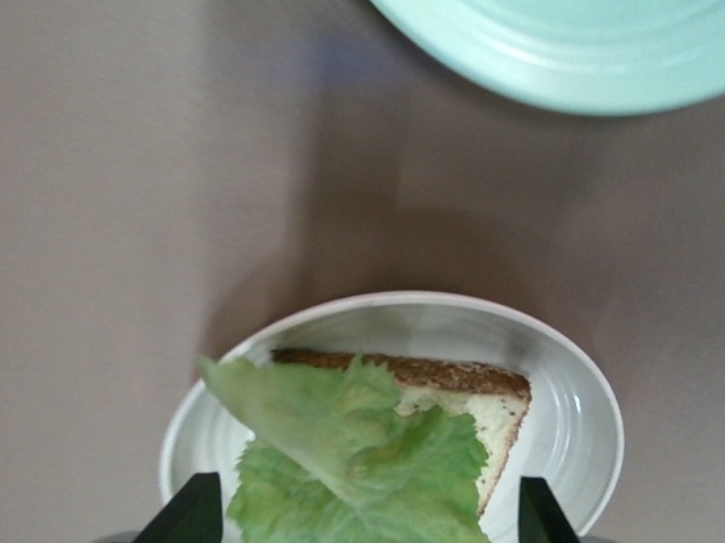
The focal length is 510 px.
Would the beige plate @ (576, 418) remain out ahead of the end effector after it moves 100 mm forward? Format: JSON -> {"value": false}
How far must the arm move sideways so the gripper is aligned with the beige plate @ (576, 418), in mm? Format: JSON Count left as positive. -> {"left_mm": -87}
